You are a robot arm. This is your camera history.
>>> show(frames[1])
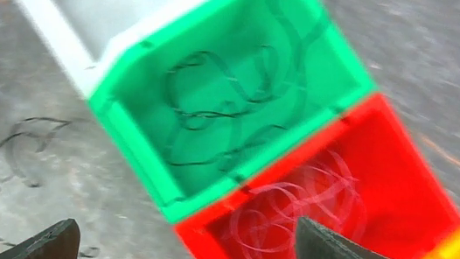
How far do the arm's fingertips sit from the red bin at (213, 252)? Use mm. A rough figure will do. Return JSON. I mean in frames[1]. {"estimate_mm": 147}
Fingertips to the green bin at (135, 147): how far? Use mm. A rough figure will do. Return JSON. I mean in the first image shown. {"estimate_mm": 154}
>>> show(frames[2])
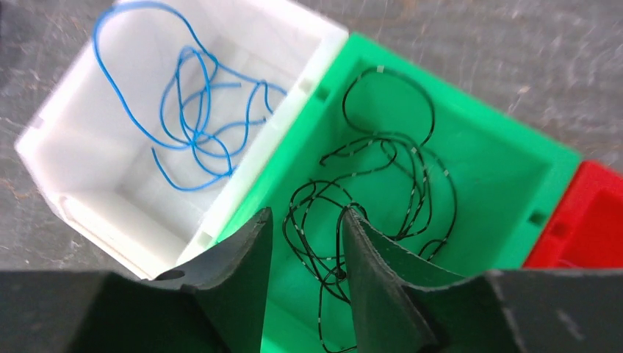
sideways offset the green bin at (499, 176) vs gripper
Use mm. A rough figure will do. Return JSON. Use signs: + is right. {"right_mm": 104}
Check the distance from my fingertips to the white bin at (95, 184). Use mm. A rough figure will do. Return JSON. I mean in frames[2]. {"estimate_mm": 163}
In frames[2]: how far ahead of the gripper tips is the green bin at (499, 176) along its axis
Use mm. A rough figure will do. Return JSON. {"estimate_mm": 27}
